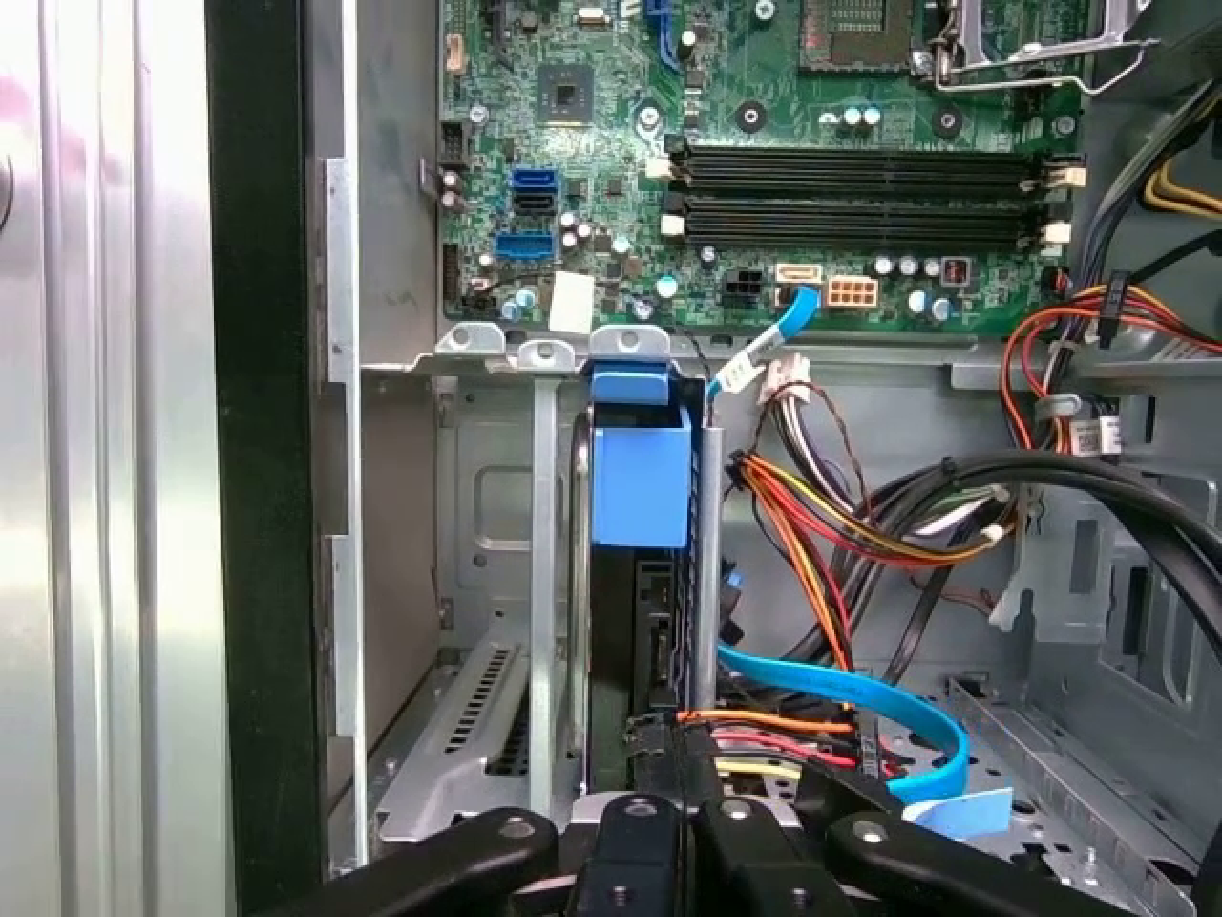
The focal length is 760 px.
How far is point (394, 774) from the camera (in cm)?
21.6
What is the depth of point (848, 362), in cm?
30.8
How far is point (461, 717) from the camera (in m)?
0.247
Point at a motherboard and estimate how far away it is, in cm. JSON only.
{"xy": [669, 163], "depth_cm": 27.6}
